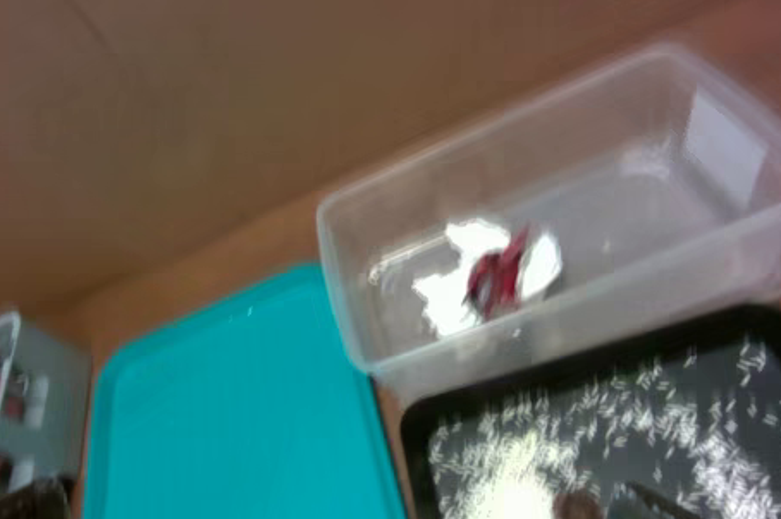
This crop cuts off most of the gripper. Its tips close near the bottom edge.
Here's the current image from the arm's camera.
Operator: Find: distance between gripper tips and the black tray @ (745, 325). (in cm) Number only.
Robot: 40.1
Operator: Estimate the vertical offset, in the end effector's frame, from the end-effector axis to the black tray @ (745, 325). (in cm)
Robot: down: 9.9
